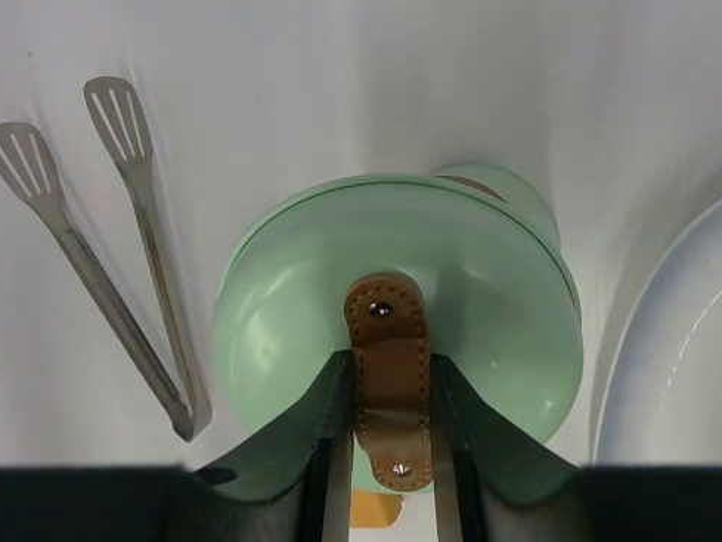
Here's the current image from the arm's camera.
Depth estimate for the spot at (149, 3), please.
386 mm.

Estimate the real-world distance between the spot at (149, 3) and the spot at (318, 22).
122 mm.

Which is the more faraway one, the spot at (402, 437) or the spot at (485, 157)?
The spot at (485, 157).

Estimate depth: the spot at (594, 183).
310 mm.

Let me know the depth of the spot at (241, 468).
76 mm.

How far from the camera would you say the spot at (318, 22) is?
346 mm.

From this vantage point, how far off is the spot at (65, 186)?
461 mm.

